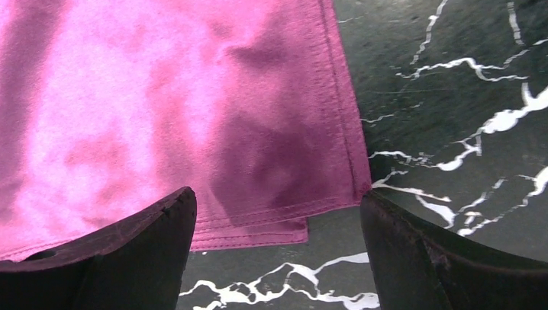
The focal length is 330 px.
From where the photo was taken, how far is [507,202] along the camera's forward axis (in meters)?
0.144

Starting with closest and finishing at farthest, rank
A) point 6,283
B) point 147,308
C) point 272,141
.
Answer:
point 6,283 < point 147,308 < point 272,141

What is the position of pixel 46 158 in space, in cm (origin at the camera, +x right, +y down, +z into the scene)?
(-11.8, 0.2, 17.3)

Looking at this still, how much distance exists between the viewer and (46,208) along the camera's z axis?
185mm

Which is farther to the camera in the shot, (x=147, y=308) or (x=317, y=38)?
(x=317, y=38)

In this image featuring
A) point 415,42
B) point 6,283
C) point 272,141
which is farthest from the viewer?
point 272,141

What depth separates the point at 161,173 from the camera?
16.6 cm

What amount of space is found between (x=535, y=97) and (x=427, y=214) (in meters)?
0.066

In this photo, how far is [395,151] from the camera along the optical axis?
14.5 cm

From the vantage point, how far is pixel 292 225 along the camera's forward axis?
16.4cm

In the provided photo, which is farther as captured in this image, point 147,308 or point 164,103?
point 164,103

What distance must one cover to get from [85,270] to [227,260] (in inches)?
4.63

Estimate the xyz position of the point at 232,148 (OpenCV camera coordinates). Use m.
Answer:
(-0.019, -0.003, 0.155)

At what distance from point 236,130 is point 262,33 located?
44 millimetres

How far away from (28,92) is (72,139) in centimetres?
2.9

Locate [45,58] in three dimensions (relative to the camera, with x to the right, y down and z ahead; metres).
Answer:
(-0.106, -0.045, 0.154)

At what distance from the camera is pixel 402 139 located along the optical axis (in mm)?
143

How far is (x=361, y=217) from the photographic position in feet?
0.487

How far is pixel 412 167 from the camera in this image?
5.75 inches

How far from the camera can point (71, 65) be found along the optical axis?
0.154 m

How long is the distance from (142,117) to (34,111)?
0.188ft

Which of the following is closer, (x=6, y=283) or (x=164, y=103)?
(x=6, y=283)

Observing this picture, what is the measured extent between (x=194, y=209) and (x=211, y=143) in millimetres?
31
